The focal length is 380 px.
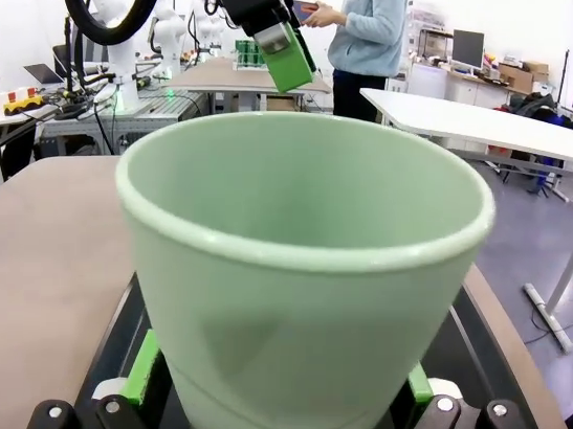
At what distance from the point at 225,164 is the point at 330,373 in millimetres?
71

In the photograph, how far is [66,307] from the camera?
0.252 meters

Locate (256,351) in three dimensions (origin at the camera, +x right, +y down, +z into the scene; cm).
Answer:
(-0.5, 2.3, 6.0)

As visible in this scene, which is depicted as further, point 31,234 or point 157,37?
point 157,37

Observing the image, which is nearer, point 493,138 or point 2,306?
point 2,306

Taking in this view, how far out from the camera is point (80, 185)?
0.446 m

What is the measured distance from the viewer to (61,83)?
76.39 inches

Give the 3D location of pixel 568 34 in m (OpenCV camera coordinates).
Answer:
(3.158, -2.058, 3.005)

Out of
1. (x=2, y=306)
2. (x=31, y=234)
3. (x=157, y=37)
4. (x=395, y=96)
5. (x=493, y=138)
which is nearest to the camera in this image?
(x=2, y=306)

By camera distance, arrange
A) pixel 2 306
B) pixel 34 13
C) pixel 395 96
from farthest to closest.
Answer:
pixel 34 13 > pixel 395 96 > pixel 2 306

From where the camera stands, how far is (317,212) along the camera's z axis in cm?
12.3

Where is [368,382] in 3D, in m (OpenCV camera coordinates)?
(0.016, 0.033, 0.068)

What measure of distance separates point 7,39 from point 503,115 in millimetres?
3870

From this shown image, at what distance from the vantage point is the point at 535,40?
322.8 cm

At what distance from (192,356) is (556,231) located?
121.58 inches

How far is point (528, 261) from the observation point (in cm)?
197.5

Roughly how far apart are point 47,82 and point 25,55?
1.229m

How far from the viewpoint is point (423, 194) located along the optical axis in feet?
0.316

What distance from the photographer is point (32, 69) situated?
2073 mm

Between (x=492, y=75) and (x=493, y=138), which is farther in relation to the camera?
(x=492, y=75)

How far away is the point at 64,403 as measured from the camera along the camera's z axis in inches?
3.09

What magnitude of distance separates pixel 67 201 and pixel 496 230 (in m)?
2.529

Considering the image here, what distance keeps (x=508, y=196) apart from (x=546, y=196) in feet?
1.853
